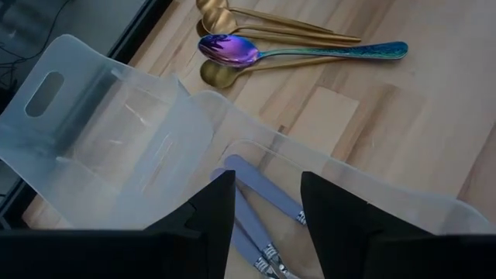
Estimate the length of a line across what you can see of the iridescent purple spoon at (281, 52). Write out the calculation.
True span ≈ 19.8 cm
Endpoints: (199, 49), (400, 58)
Span in pixels = √((400 − 199)² + (58 − 49)²) = 201 px
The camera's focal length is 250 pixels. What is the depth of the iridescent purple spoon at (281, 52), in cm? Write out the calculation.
Distance from the camera = focal length × true span ÷ span in pixels = 250 × 19.8 ÷ 201 = 24.6 cm
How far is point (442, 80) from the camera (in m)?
0.21
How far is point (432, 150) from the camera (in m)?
0.20
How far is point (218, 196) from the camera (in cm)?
7.9
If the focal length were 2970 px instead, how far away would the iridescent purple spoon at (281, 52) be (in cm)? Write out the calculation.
Distance from the camera = focal length × true span ÷ span in pixels = 2970 × 19.8 ÷ 201 = 292.6 cm
